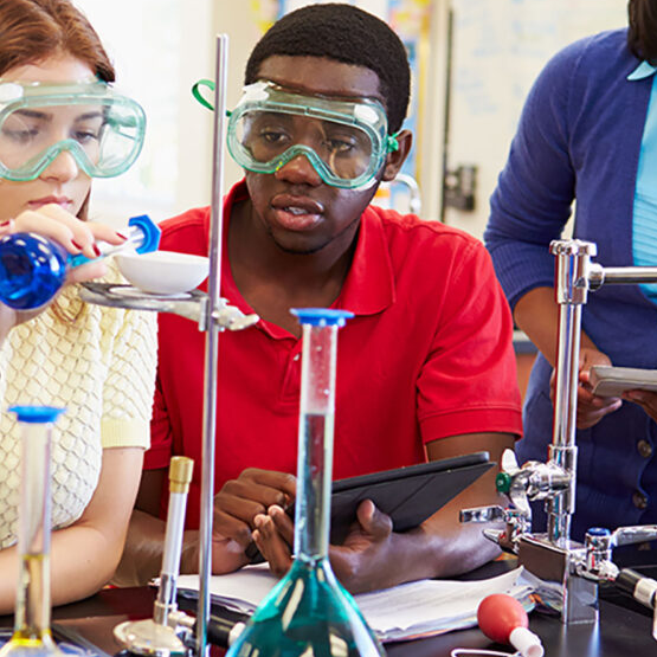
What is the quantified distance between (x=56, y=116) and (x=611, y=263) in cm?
93

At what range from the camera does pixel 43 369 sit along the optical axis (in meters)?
1.52

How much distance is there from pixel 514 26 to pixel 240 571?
2.86m

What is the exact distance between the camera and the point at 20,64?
1492 mm

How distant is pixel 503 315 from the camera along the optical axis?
188cm

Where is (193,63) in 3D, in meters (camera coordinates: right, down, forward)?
(-0.53, -1.03, 4.90)

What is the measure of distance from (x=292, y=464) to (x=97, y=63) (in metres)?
0.59

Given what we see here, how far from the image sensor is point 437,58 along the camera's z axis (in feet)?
13.7

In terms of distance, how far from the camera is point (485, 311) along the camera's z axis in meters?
1.84

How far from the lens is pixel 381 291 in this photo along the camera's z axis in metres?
1.80

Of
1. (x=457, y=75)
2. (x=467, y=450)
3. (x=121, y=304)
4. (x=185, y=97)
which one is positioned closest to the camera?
(x=121, y=304)

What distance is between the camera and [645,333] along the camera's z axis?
1904mm

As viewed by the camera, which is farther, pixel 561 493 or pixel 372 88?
pixel 372 88

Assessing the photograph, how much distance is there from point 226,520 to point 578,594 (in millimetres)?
391

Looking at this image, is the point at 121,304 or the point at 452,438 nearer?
the point at 121,304

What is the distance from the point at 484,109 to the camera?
159 inches

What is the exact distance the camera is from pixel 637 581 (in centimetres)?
127

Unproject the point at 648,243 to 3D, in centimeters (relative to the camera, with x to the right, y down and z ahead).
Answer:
(48, -13, 190)

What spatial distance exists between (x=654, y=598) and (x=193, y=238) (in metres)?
0.86

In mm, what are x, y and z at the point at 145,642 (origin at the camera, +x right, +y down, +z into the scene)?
(-163, 278, 1134)

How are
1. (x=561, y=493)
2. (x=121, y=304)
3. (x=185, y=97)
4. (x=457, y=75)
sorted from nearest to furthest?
(x=121, y=304), (x=561, y=493), (x=457, y=75), (x=185, y=97)

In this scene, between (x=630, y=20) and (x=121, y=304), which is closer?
(x=121, y=304)

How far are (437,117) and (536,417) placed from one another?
2.31 meters
